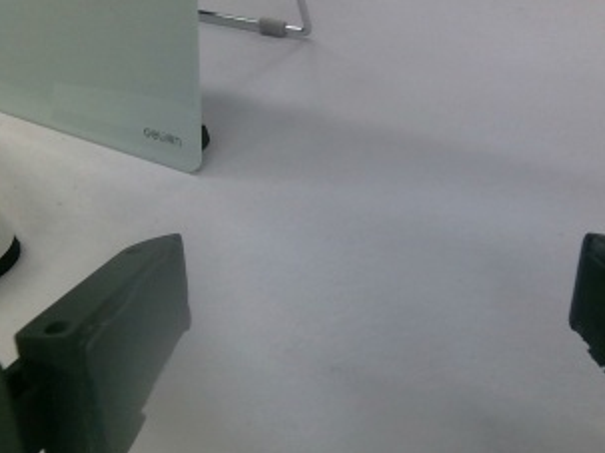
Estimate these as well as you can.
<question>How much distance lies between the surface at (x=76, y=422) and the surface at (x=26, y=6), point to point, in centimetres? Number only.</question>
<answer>21.9</answer>
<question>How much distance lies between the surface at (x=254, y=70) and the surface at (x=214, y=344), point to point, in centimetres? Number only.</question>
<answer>18.1</answer>
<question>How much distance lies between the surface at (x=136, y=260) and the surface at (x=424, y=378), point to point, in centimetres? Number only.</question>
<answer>9.2</answer>
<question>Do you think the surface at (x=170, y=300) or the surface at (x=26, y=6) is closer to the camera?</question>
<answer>surface at (x=170, y=300)</answer>
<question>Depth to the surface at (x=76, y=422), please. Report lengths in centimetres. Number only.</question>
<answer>6.4</answer>
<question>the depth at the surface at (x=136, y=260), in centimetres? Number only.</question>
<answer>8.6</answer>
